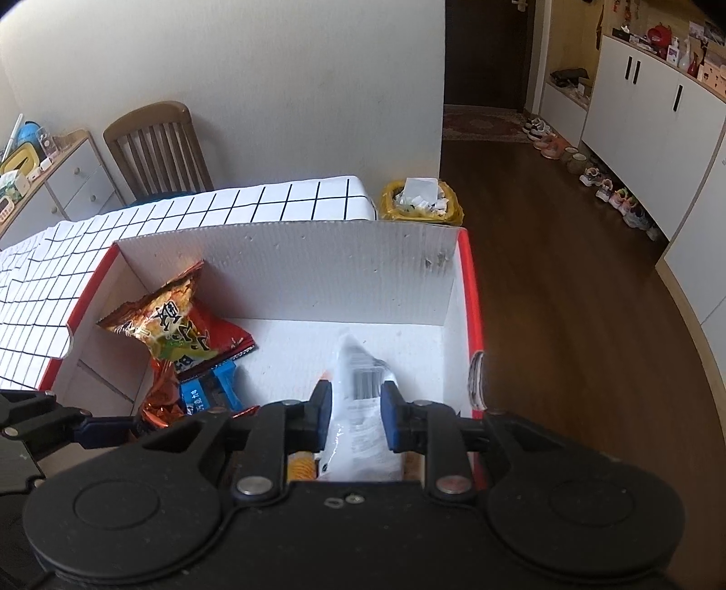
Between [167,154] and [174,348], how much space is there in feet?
3.210

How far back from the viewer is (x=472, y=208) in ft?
4.609

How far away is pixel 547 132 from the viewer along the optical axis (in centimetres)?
172.0

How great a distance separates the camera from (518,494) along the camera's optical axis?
0.165 ft

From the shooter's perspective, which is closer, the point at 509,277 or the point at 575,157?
the point at 509,277

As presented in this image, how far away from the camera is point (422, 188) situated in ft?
3.233

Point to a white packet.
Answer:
(363, 422)

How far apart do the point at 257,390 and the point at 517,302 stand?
42.12 inches

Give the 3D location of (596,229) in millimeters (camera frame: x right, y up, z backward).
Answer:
(1153, 386, -1290)

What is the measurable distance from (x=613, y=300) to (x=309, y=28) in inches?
54.95

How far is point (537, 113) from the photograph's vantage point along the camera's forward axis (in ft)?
6.259

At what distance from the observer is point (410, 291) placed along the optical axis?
0.738ft

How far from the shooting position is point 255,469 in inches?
2.39

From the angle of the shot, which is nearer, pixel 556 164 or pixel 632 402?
pixel 632 402

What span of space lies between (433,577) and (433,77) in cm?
103.4

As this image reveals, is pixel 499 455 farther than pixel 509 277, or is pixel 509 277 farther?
pixel 509 277

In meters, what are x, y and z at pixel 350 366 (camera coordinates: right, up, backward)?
(-0.003, -0.031, -0.185)

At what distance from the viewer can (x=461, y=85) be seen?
1919mm

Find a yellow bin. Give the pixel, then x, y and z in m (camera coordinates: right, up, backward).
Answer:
(422,204), at (0.198, 0.315, -0.966)
